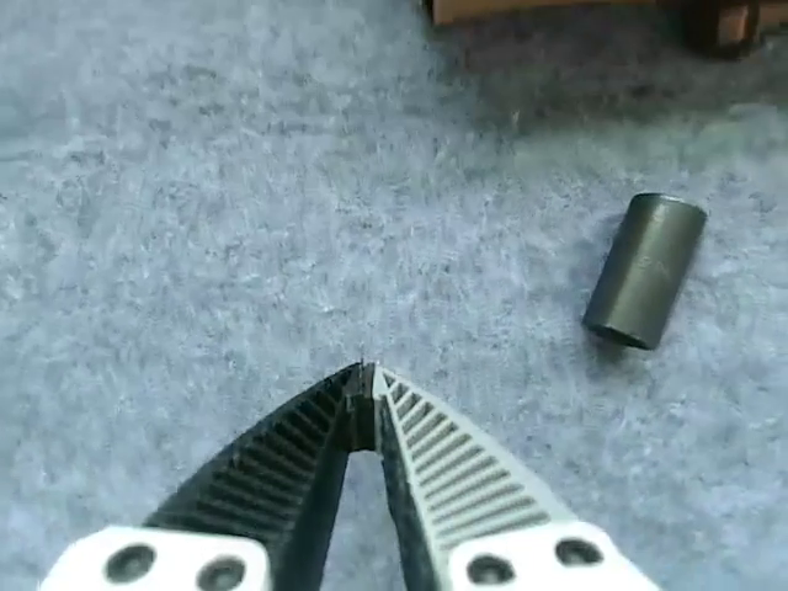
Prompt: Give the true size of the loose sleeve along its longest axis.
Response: Around 3.3 cm

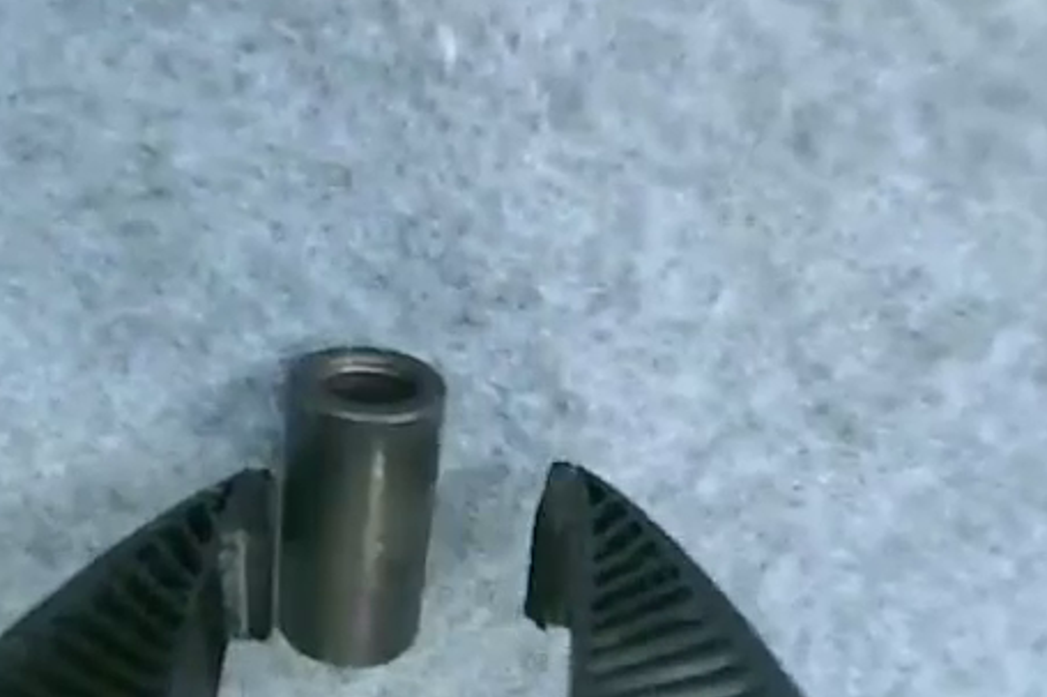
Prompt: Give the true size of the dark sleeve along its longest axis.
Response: Around 3.4 cm

